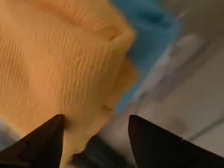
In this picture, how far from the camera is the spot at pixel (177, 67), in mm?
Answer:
176 mm
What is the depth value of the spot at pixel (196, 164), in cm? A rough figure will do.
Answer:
6 cm
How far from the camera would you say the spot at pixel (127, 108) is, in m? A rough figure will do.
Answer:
0.22 m
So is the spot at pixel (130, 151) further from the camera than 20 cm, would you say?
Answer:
Yes
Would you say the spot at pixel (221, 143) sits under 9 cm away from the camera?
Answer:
No
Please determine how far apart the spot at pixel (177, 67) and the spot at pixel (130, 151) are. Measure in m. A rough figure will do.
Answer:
0.13 m
